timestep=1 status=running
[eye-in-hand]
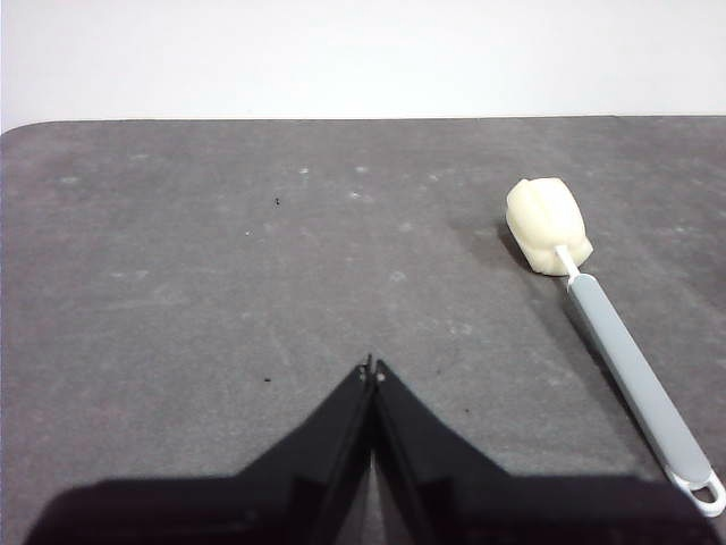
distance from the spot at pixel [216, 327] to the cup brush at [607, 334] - 24 centimetres
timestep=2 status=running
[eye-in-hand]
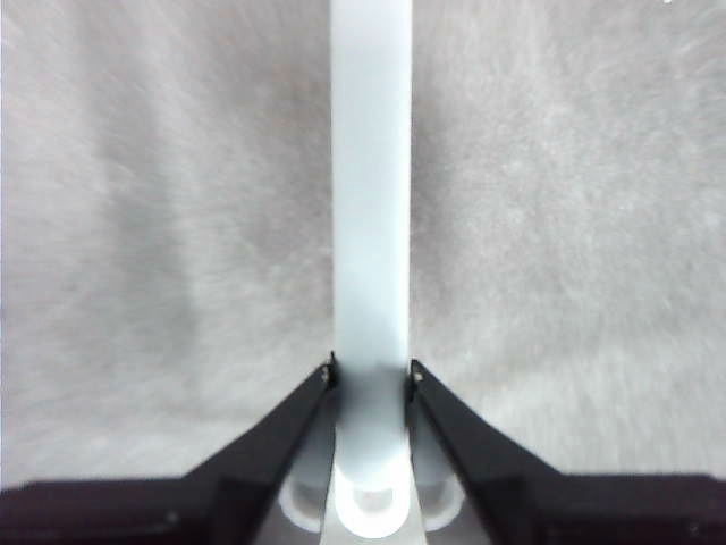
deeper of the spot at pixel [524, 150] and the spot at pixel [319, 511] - the spot at pixel [524, 150]
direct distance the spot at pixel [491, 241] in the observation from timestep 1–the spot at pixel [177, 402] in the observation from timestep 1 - 29 centimetres
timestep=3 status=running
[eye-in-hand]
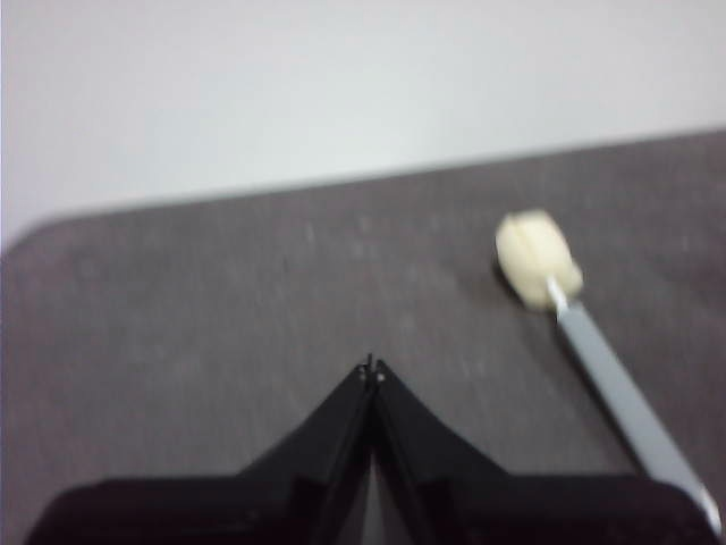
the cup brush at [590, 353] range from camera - 32 centimetres
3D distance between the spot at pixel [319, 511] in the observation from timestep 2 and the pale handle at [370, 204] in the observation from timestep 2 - 7 centimetres
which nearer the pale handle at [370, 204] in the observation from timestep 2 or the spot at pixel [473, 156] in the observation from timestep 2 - the pale handle at [370, 204] in the observation from timestep 2
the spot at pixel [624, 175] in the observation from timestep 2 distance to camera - 23 centimetres
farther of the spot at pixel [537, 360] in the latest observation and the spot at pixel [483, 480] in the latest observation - the spot at pixel [537, 360] in the latest observation
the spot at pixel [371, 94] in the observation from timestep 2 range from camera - 11 centimetres
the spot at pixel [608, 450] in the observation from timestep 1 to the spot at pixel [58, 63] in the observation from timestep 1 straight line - 73 centimetres
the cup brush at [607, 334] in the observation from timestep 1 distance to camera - 31 centimetres
